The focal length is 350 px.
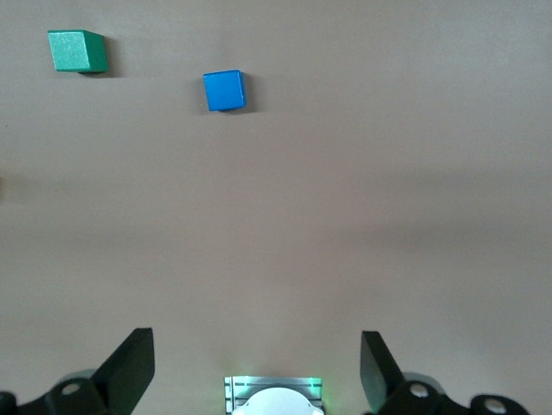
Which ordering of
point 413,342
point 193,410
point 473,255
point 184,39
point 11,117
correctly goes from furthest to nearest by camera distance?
point 193,410 > point 413,342 > point 473,255 > point 11,117 > point 184,39

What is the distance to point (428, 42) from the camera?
19.70 inches

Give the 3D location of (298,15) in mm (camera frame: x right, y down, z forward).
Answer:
(32, -269, 495)

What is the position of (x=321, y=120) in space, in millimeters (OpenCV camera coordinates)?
(69, -132, 538)

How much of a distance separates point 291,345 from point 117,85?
535 mm

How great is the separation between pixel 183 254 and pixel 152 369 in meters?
0.473

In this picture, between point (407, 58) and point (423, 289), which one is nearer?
point (407, 58)

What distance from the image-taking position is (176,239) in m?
0.604

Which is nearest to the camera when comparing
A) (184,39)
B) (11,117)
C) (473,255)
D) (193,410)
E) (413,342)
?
(184,39)

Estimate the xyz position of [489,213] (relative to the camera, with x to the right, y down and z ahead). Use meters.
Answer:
(0.358, 0.011, 0.577)

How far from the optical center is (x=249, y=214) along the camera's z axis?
587 mm

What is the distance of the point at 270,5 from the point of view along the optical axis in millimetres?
491

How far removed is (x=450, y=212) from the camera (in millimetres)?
578

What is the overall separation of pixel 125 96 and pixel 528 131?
0.622 metres

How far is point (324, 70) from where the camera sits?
1.691 ft

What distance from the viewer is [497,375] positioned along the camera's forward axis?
0.678 m

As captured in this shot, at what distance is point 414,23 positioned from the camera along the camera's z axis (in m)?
0.493

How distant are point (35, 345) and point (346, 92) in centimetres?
72.8

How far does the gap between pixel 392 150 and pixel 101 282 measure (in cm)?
54.7

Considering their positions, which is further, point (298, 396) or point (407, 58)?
point (298, 396)

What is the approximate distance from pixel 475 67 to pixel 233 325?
0.584 meters

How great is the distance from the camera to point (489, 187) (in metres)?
0.563
